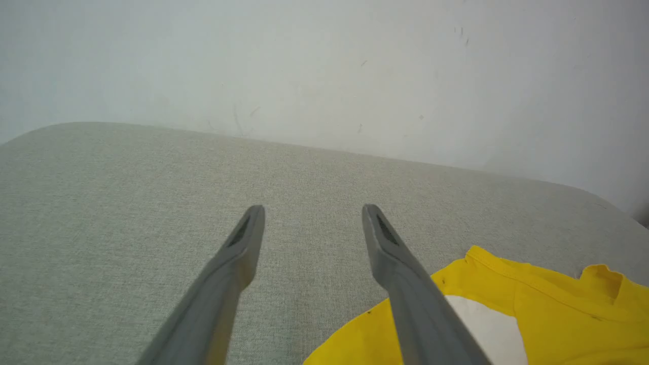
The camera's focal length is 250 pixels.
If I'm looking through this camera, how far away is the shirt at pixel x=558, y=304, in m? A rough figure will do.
0.19 m
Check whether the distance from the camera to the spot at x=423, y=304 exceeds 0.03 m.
yes
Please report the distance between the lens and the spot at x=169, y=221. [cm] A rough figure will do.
23 cm
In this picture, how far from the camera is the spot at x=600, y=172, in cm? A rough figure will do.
67 cm
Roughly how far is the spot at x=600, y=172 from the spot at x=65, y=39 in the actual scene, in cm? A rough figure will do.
129 cm
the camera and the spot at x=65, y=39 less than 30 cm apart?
no
